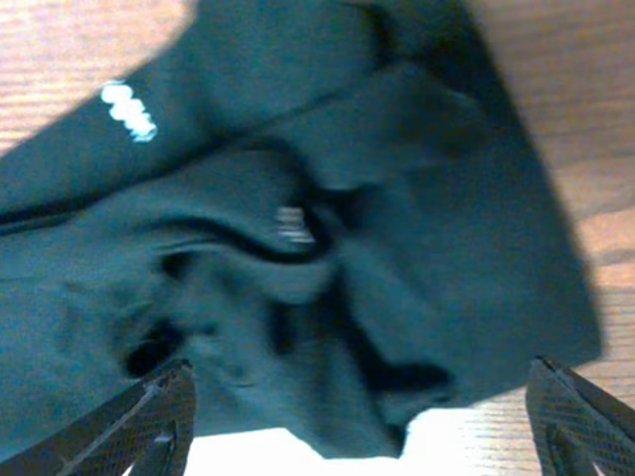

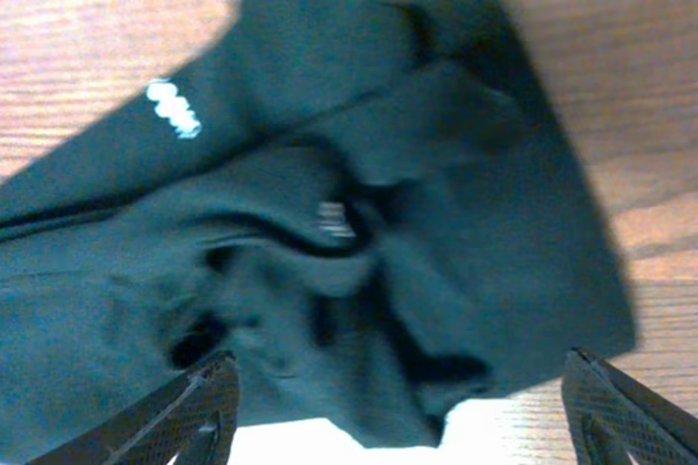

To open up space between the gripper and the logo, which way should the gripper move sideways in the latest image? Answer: Right
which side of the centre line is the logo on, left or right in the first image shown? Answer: Left
